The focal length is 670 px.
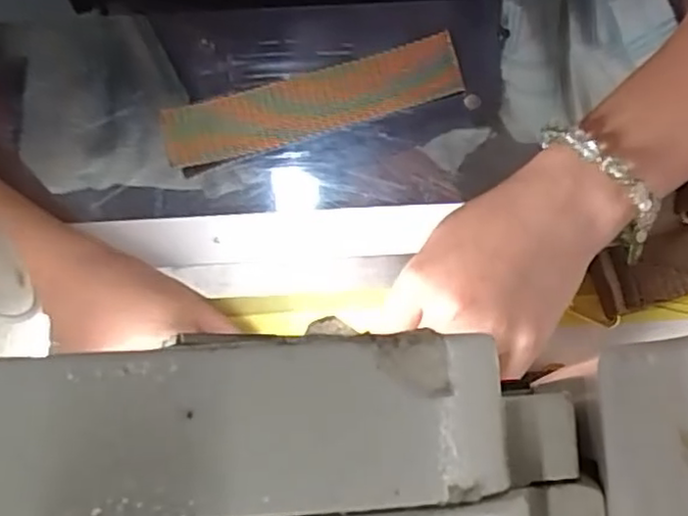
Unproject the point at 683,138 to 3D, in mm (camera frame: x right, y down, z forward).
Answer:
(147, -53, 272)

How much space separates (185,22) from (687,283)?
0.385 meters

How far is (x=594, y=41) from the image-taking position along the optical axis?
0.434 m

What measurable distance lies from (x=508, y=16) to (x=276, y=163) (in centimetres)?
18.1

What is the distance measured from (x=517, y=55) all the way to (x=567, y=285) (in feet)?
0.728

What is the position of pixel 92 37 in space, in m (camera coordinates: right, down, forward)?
(-0.174, -0.157, 0.537)

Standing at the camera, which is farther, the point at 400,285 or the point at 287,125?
the point at 287,125

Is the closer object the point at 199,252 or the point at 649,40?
the point at 199,252

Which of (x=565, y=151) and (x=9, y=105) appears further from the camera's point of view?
(x=9, y=105)

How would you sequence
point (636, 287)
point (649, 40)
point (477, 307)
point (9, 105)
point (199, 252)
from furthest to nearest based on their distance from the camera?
point (9, 105), point (649, 40), point (199, 252), point (636, 287), point (477, 307)

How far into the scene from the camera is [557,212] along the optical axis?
28.1cm

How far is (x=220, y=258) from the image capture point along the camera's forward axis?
36.5 centimetres

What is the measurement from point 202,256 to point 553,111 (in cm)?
27.7

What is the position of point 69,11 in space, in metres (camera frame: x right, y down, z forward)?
(-0.184, -0.170, 0.526)

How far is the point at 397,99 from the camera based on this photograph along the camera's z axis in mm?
368

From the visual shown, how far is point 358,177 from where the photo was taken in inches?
14.12

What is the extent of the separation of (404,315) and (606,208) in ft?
0.329

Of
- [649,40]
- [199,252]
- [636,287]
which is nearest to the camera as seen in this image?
[636,287]

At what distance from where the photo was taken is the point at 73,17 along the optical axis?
1.742 feet

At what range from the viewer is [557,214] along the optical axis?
28.1cm

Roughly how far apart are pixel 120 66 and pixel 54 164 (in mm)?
89

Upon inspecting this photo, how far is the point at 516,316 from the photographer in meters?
0.274

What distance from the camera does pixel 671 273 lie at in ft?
0.988
